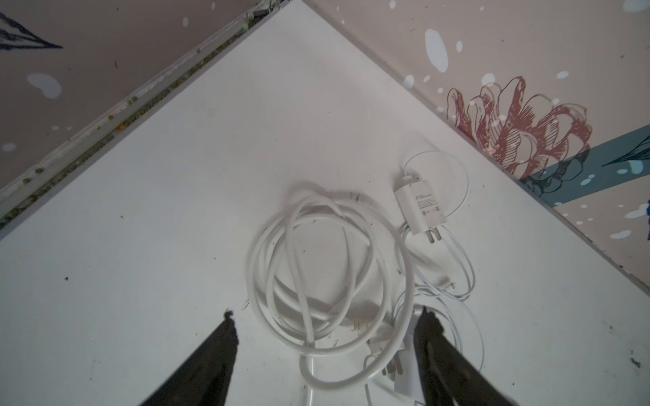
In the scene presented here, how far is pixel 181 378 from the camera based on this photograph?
0.065 m

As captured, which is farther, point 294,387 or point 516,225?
point 516,225

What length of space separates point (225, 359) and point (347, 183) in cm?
22.9

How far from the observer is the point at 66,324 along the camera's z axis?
0.177 m

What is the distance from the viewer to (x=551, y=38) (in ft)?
0.957

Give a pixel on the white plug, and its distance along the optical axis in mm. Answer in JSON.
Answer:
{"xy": [420, 207], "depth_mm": 282}

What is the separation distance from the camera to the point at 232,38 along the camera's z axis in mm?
360

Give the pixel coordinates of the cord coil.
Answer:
[251, 271]

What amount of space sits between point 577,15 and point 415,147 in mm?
221

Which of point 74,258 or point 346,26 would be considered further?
point 346,26

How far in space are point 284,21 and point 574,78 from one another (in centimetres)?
41.0

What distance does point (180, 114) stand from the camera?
0.251 m

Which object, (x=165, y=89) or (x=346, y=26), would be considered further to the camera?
(x=346, y=26)

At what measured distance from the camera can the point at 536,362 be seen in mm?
311

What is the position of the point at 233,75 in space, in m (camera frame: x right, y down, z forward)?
(-0.112, -0.143, 0.285)

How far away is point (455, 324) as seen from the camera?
286mm

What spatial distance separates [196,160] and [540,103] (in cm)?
48.7

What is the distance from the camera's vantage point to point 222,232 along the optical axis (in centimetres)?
23.0

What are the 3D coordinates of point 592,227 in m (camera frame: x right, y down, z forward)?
(0.526, 0.055, 0.445)
